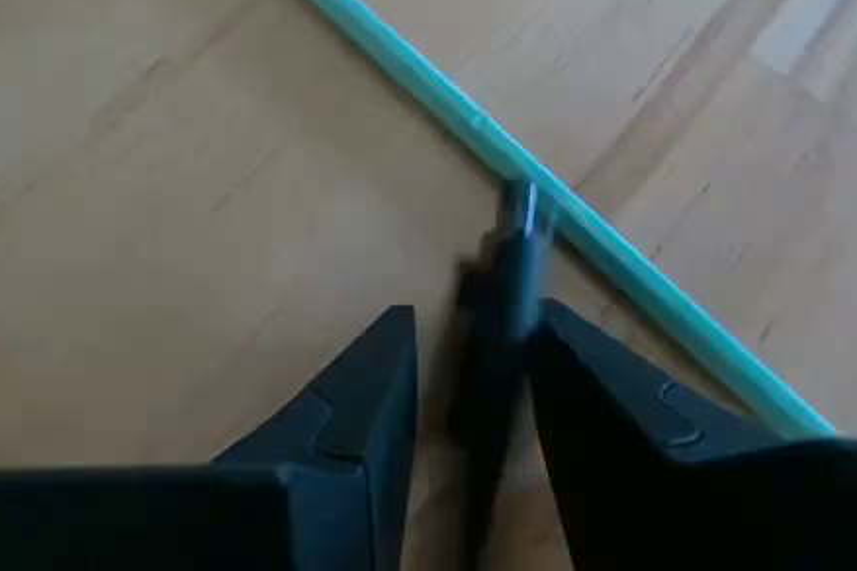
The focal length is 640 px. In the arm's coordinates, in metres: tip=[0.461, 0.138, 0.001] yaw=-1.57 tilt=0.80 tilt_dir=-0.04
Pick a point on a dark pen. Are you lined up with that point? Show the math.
Dark pen: at (499, 307)
Where the gripper would land if lowered straight down: (469, 329)
Offset right in the image ≈ 0.004 m
Offset up in the image ≈ 0.001 m
Image right, in the arm's axes = (cos(yaw), sin(yaw)) = (cos(-1.57), sin(-1.57)) = (0.001, -1.000)
Image up, in the arm's axes = (-sin(yaw), cos(yaw)) = (1.000, 0.001)
Move = offset right · image right + offset up · image up = 0.004 · (0.001, -1.000) + 0.001 · (1.000, 0.001) = (0.001, -0.004) m
New position = tip + move = (0.461, 0.138) + (0.001, -0.004) = (0.462, 0.134) m
Distance to move = √(0.001² + (-0.004)²) = 0.004 m
Lined up (within 0.02 m)? 0.004 < 0.02, so yes
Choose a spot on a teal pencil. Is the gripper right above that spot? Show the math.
Teal pencil: at (411, 57)
Where the gripper would land if lowered straight down: (469, 329)
Offset right in the image ≈ -0.011 m
Offset up in the image ≈ 0.050 m
Image right, in the arm's axes = (cos(yaw), sin(yaw)) = (cos(-1.57), sin(-1.57)) = (0.001, -1.000)
Image up, in the arm's axes = (-sin(yaw), cos(yaw)) = (1.000, 0.001)
Move = offset right · image right + offset up · image up = -0.011 · (0.001, -1.000) + 0.050 · (1.000, 0.001) = (0.050, 0.011) m
New position = tip + move = (0.461, 0.138) + (0.050, 0.011) = (0.511, 0.149) m
Distance to move = √(0.050² + 0.011²) = 0.051 m
Lined up (within 0.02 m)? 0.051 ≥ 0.02, so no
